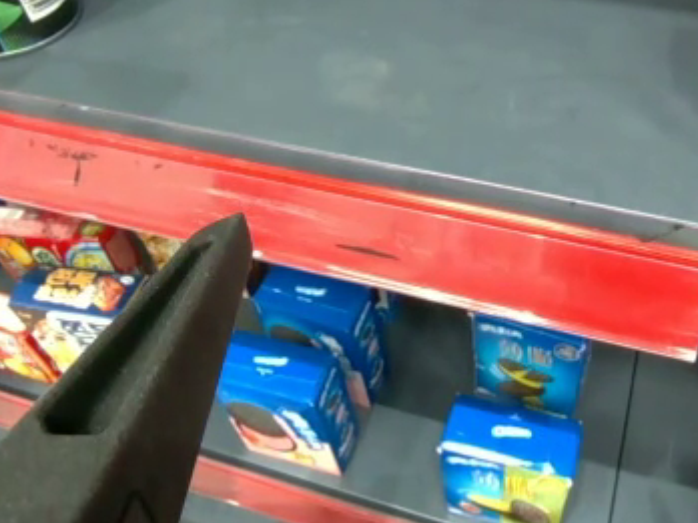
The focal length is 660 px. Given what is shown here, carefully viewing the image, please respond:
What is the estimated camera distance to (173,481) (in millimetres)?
92

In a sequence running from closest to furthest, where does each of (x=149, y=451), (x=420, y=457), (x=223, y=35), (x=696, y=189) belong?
(x=149, y=451) < (x=696, y=189) < (x=223, y=35) < (x=420, y=457)

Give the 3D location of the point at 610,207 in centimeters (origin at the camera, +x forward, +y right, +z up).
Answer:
(21.7, 9.1, 1.9)

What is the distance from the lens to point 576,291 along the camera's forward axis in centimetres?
22.9

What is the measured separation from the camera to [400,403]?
2.085ft

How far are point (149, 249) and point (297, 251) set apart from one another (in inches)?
20.49

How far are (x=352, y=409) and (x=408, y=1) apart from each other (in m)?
0.370

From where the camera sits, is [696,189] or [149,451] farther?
[696,189]

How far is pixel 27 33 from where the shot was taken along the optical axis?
1.094 feet

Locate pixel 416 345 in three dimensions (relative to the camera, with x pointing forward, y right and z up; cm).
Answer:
(67.0, 7.1, -8.6)

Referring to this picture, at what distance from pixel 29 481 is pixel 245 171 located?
0.202 m

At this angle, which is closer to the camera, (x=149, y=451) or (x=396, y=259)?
(x=149, y=451)

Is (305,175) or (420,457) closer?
(305,175)

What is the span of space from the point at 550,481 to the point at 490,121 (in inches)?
12.16

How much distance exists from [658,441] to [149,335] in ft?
1.915

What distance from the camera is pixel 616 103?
0.825 feet

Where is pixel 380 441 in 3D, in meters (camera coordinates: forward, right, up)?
(0.616, 0.031, -0.169)

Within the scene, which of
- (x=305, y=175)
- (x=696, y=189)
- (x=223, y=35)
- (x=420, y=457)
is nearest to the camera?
(x=696, y=189)

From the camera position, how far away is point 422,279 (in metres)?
0.256

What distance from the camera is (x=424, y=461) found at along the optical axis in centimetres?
59.6

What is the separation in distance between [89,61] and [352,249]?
164mm

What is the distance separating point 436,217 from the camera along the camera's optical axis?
239 mm

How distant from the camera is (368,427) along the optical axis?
62.7 cm
